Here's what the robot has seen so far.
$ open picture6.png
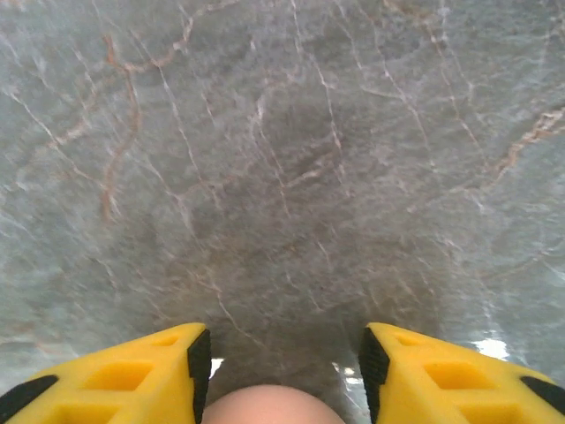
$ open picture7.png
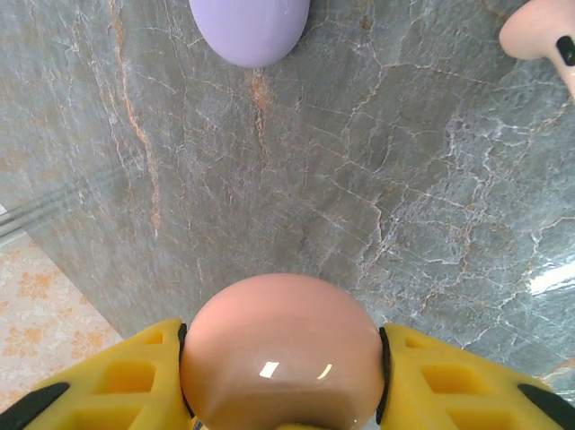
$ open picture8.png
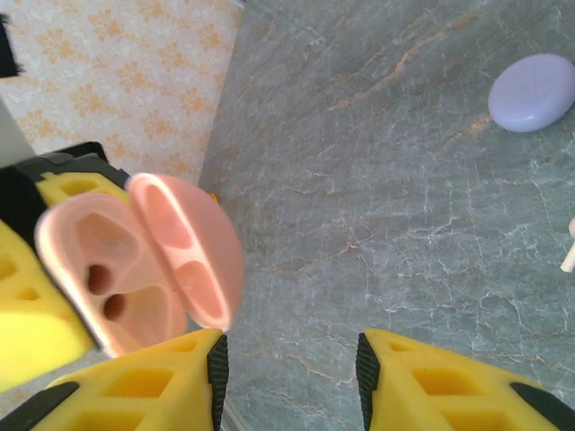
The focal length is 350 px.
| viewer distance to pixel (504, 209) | 235 mm |
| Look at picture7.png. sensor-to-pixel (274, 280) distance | 81 mm |
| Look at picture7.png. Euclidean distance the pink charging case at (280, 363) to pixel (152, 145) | 198 mm |
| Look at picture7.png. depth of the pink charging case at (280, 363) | 69 mm |
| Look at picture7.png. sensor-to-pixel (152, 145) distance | 230 mm |
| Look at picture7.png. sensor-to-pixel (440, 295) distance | 157 mm |
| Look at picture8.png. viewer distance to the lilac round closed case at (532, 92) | 217 mm |
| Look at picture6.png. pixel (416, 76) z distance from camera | 80 mm |
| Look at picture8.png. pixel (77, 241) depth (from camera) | 86 mm |
